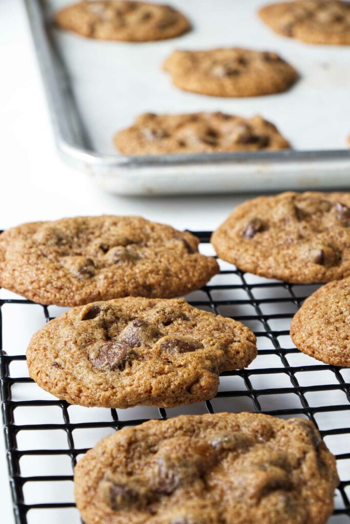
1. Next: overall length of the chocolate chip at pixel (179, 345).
0.6 inches
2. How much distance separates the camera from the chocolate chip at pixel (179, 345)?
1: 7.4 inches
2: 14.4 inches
2
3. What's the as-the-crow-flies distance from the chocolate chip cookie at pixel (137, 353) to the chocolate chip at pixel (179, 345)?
0.6 inches
